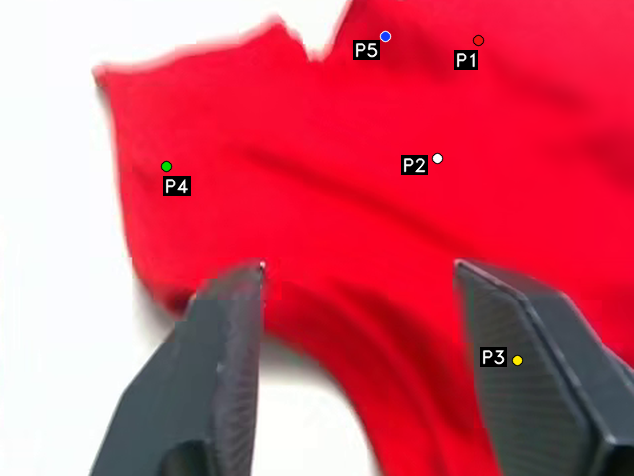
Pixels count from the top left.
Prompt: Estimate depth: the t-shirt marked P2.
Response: 21.7 centimetres

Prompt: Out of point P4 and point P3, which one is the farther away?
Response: point P4

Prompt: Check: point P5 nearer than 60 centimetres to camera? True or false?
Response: true

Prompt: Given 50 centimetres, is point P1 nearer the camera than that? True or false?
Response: true

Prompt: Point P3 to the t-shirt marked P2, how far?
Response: 15.5 centimetres

